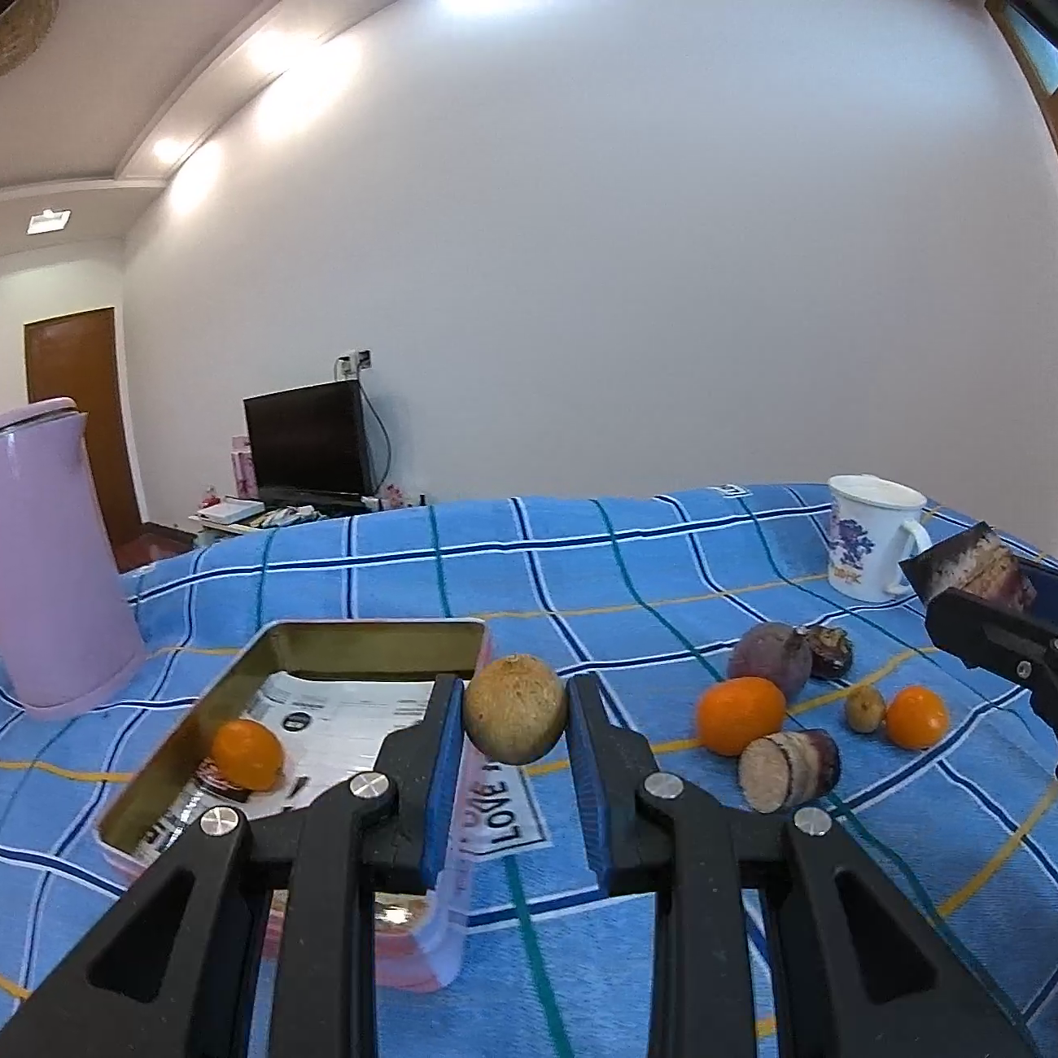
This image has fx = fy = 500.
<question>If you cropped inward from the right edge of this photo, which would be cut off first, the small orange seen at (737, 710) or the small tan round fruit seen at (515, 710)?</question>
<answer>The small orange</answer>
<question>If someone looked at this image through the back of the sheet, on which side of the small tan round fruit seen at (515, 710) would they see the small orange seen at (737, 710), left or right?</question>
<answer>Left</answer>
